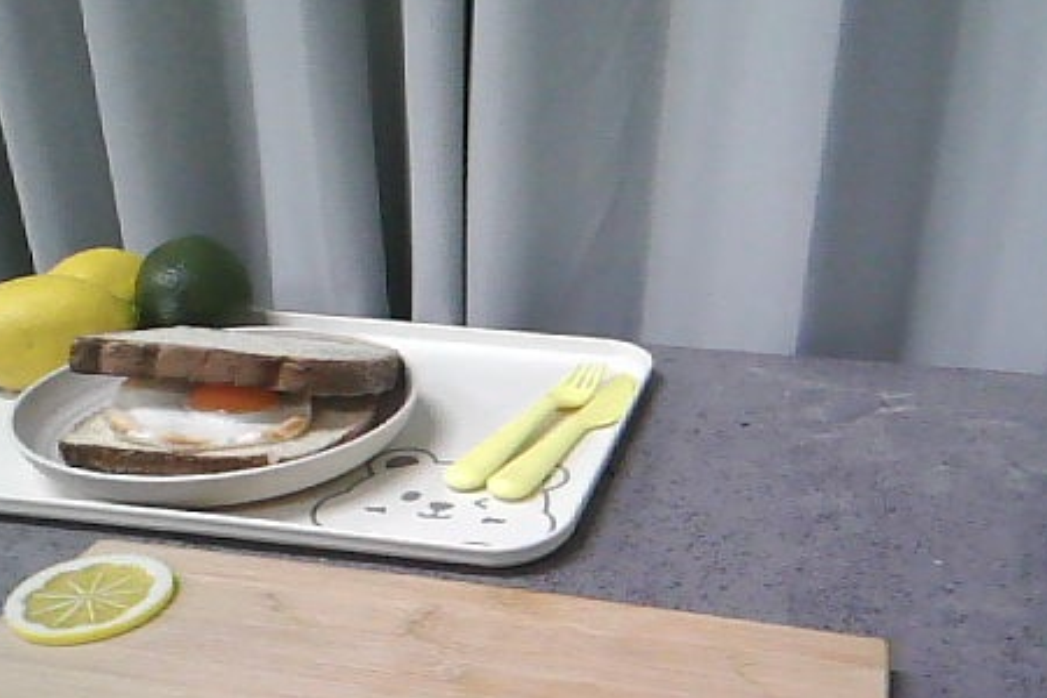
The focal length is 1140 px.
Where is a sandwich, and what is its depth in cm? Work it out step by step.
Position in the image: (205, 401)
Opposite edges: (110, 400), (403, 400)
Apparent span = 403 - 110 = 293 px
Real span ≈ 14.5 cm
Distance from the camera = focal length · real span / apparent span = 1140 · 14.5 / 293 = 56.4 cm
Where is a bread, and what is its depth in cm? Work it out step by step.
Position in the image: (278, 359)
Opposite edges: (76, 342), (401, 369)
Apparent span = √((401 - 76)² + (369 - 342)²) = 326 px
Real span ≈ 15.6 cm
Distance from the camera = focal length · real span / apparent span = 1140 · 15.6 / 326 = 54.6 cm
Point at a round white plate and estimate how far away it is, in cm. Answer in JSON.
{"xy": [45, 412], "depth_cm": 59.9}
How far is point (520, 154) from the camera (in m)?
0.722
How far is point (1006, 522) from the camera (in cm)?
54.4
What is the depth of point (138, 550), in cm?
47.6
